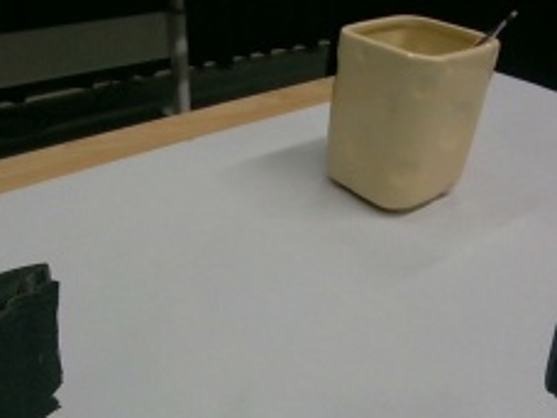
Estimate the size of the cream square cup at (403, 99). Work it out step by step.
Actual size ≈ 14.0 cm
Edge pixels: (374, 203), (427, 17)
Size in pixels = √((427 − 374)² + (203 − 17)²) = 193 px
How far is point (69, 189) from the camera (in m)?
0.393
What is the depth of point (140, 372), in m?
0.259
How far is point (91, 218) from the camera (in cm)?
36.2
